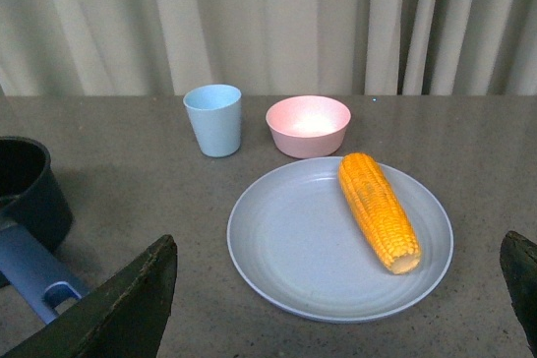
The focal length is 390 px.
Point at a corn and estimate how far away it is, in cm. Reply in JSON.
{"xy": [380, 215], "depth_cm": 38.1}
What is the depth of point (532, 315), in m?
0.087
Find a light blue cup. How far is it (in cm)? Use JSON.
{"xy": [220, 124], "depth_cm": 51.8}
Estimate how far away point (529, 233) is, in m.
0.426
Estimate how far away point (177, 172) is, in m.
0.529
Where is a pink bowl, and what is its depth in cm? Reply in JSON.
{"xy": [308, 124], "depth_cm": 60.8}
